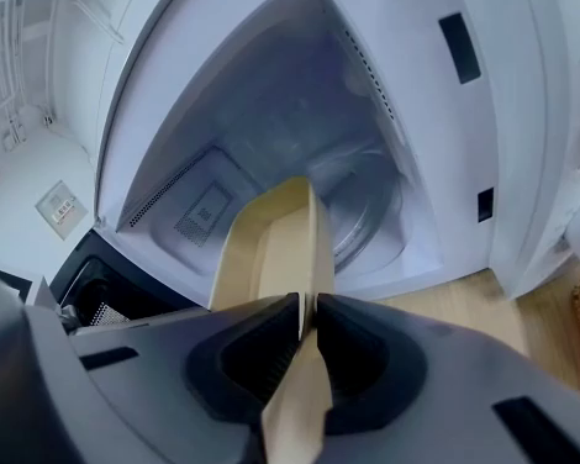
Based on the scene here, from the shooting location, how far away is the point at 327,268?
0.13 meters

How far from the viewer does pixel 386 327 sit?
6.7 centimetres

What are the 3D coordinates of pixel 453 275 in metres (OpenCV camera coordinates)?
(0.135, 0.041, 0.123)

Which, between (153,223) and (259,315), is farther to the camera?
(153,223)

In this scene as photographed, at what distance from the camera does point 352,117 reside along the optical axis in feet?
0.89

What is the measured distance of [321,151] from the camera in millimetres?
335

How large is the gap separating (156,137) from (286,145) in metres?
0.29

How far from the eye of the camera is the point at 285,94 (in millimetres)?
262

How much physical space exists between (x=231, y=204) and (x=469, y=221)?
373 mm

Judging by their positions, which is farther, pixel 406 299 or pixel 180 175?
pixel 180 175

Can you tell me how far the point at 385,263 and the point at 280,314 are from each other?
0.354ft

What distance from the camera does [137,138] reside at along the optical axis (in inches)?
3.13

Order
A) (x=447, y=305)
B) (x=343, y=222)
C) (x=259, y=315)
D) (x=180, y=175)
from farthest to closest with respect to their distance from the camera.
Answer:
(x=180, y=175), (x=343, y=222), (x=447, y=305), (x=259, y=315)

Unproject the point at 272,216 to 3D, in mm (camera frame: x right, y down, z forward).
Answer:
(-21, -18, 221)

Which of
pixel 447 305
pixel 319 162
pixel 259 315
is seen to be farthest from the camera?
pixel 319 162

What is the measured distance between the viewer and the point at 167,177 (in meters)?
0.25

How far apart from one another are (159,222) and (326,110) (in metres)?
0.32

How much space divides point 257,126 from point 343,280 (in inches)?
12.12

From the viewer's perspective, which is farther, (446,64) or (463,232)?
(463,232)

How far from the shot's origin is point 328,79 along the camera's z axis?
0.747ft

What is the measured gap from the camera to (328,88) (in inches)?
9.41

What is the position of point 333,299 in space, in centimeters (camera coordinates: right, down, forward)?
(2.4, 3.8, 10.0)

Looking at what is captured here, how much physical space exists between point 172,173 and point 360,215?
0.930 feet
